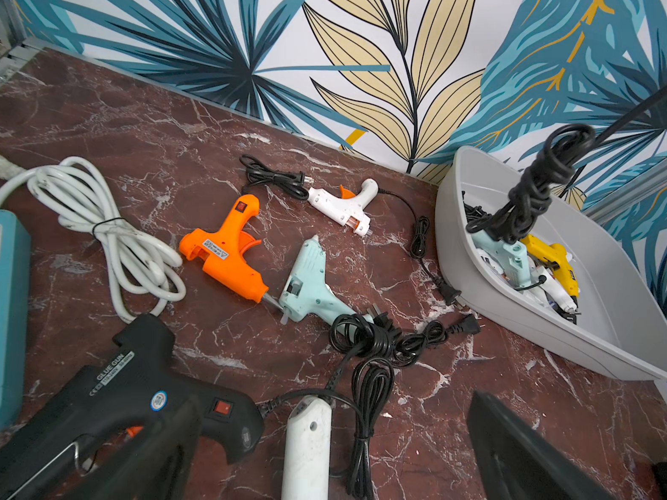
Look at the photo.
Which way to the mint glue gun at pixel (307, 295) from the tool tip, left or right?
=> left
With 50 millimeters more along my pointing direction, would I still be short of the black glue gun at pixel (132, 393)? Return a boolean.
=> true
How far is the mint glue gun at pixel (307, 295) in front of your fingers, counting only the gripper's forward direction in mm?
=> 202
